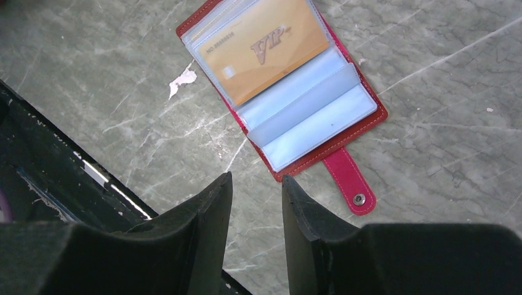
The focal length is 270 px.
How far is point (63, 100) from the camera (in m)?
0.267
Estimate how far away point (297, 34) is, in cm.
19.7
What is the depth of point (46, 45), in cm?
26.2
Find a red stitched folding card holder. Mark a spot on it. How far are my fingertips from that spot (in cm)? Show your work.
Where the fingertips would meet: at (255, 179), depth ~ 14.9 cm
Red stitched folding card holder: at (267, 49), depth ~ 20.2 cm
Ahead = object depth - fingertip depth = 20.2 - 14.9 = 5.3 cm
Right of the fingertips ~ 0.7 cm
Down from the fingertips ~ -9.2 cm
Straight-line distance = sqrt(ahead**2 + right**2 + down**2) = sqrt(5.3**2 + 0.7**2 + (-9.2)**2) = 10.6 cm
